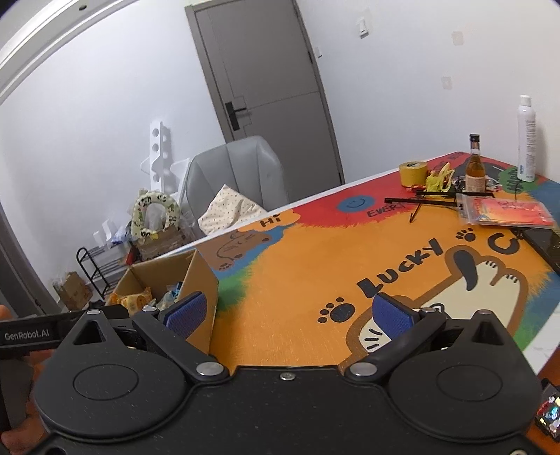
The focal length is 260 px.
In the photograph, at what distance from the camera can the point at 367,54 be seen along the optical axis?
1.125 m

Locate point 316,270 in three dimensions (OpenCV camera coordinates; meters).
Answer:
(0.050, 0.067, 0.442)

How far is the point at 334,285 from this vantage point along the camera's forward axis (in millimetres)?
397

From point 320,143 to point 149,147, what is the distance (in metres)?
1.372

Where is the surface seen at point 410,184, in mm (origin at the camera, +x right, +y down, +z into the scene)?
(314, -119, 609)

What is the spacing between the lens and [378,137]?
141.7 cm

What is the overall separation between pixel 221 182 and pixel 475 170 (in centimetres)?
103.5

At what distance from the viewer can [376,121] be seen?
136.9cm

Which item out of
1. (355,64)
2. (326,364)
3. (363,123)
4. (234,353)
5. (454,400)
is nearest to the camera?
(454,400)

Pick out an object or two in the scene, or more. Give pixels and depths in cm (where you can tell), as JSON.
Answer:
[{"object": "red bagged packet", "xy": [508, 212], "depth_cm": 36.9}, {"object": "box", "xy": [200, 277], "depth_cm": 37.6}, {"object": "small brown bottle", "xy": [475, 168], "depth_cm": 46.0}, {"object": "orange mat", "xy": [298, 266], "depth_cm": 46.7}, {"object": "white spray can", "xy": [526, 140]}, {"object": "yellow tape roll", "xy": [413, 173], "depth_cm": 59.4}]

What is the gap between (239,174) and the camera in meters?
1.200

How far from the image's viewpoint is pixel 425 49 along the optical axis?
28.98 inches

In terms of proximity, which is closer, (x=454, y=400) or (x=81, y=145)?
(x=454, y=400)

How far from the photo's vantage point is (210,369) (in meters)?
0.056

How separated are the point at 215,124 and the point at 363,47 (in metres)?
1.195

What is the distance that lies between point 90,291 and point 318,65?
9.516 ft

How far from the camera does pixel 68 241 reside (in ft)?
5.952

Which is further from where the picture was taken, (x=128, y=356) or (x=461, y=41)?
(x=461, y=41)
